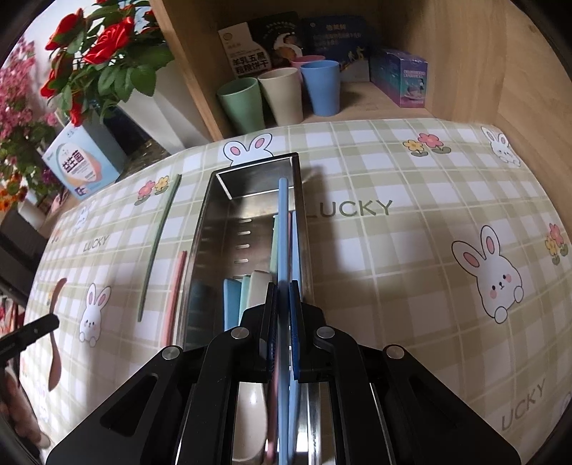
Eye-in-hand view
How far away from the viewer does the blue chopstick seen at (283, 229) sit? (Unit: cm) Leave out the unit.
14.8
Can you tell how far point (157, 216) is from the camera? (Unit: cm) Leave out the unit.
27.6
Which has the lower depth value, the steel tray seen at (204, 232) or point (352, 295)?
point (352, 295)
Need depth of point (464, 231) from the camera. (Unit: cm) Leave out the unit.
16.4
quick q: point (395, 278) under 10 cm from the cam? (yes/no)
no
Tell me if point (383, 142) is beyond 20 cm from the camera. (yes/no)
yes
